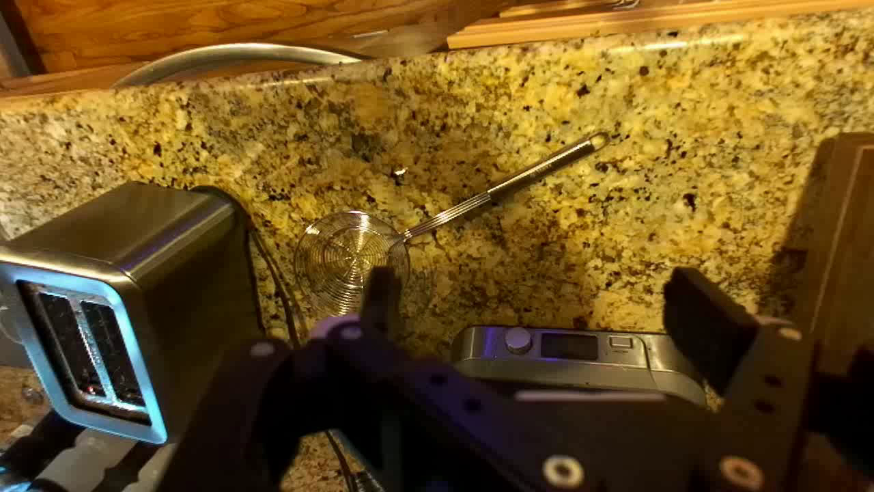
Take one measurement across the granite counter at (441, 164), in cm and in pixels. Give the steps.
True size ≈ 34.6 cm
Edges: (430, 55), (460, 329)
Apparent size = √((460 - 430)² + (329 - 55)²) = 276 px
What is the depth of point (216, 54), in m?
0.681
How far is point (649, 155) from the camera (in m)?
0.511
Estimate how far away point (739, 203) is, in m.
0.513
